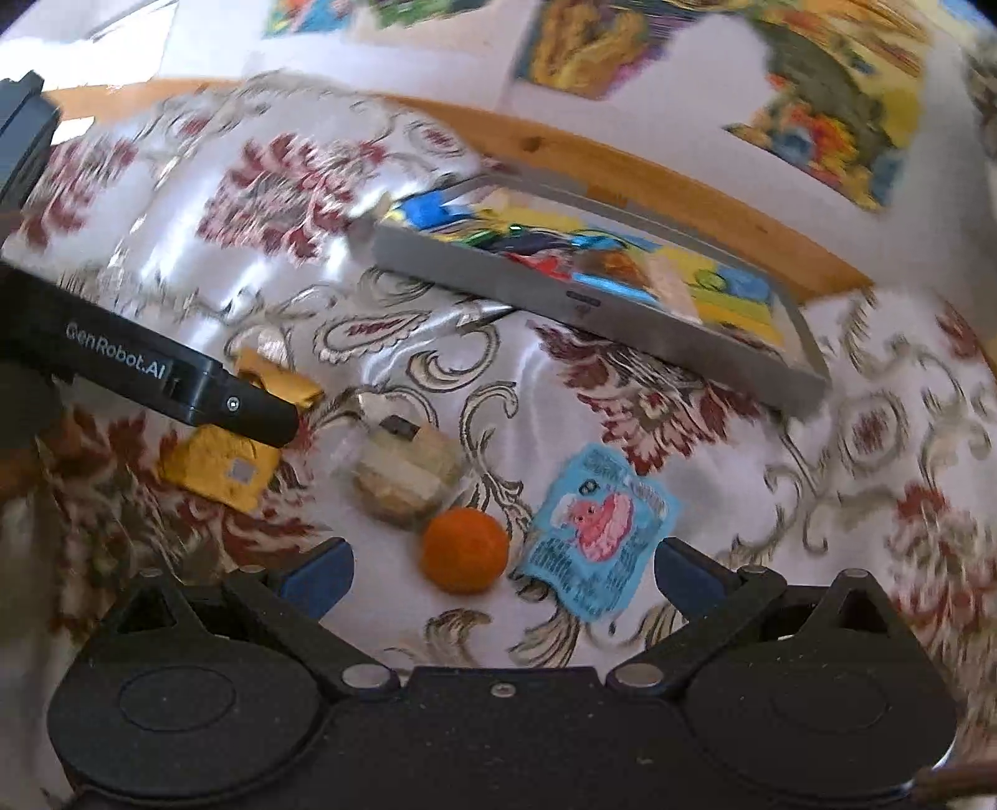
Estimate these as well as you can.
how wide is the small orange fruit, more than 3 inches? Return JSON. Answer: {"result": false}
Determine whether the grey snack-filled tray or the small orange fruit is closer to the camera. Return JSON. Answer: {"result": "small orange fruit"}
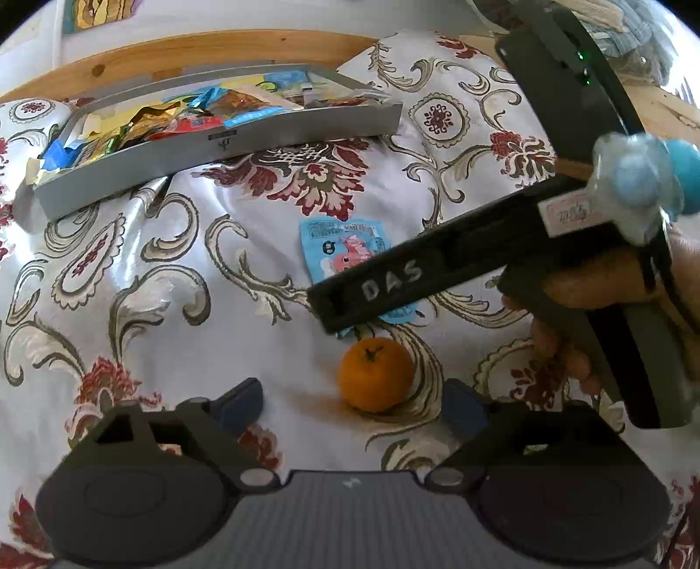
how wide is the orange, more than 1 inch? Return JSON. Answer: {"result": true}
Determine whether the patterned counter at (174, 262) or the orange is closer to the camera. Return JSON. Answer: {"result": "orange"}
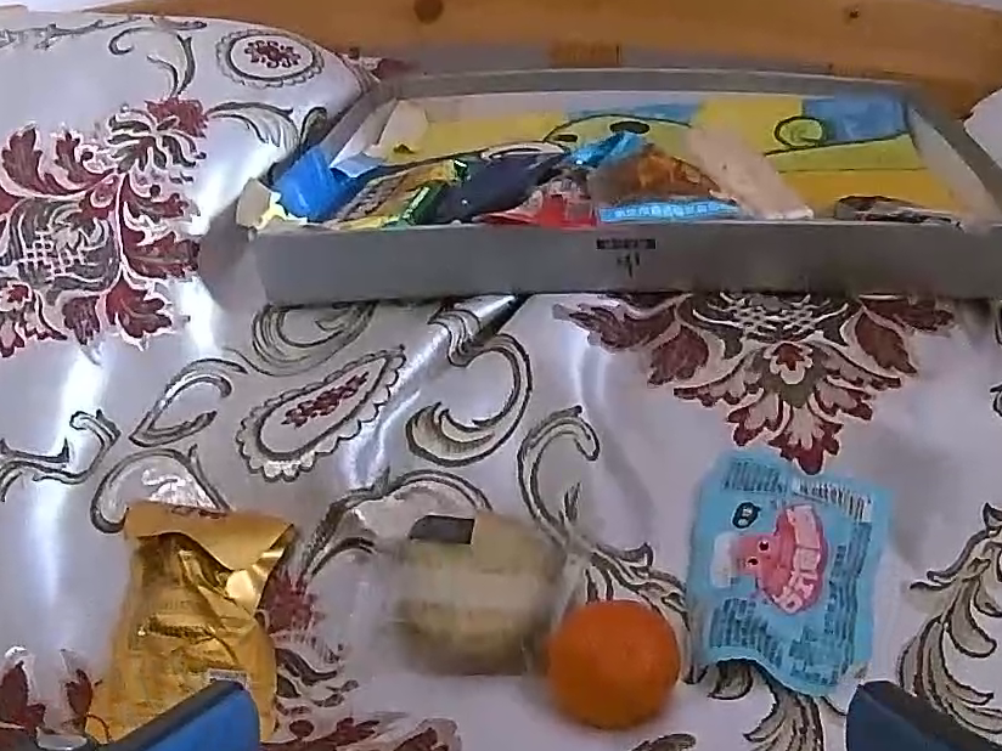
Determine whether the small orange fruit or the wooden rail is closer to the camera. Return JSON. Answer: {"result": "small orange fruit"}
